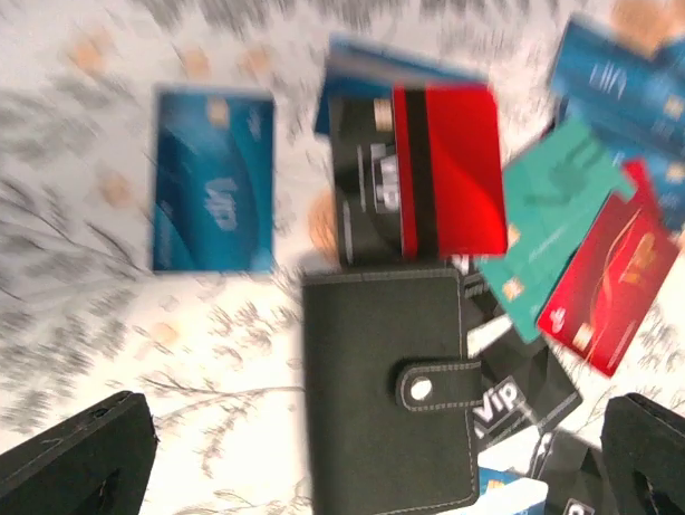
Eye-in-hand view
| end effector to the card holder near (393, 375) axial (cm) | 9.4 |
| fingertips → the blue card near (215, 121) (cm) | 17.5 |
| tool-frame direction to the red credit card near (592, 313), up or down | down |
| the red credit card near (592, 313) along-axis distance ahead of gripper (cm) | 14.1 |
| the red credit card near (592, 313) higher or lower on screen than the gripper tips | higher |
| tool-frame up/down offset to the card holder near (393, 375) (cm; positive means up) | -6.8 |
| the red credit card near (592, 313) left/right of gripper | right |
